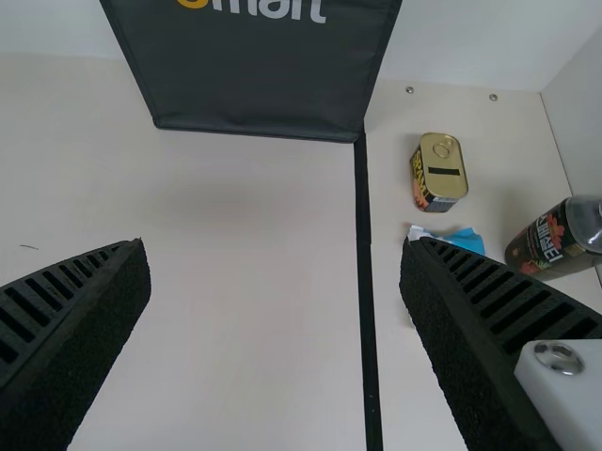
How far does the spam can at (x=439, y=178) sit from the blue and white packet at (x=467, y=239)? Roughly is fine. 8 cm
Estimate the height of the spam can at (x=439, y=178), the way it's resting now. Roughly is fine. 5 cm
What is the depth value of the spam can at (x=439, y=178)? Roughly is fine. 47 cm
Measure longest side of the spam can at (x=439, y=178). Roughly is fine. 10 cm
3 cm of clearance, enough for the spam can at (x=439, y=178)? no
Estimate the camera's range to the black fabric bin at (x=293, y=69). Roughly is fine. 43 cm
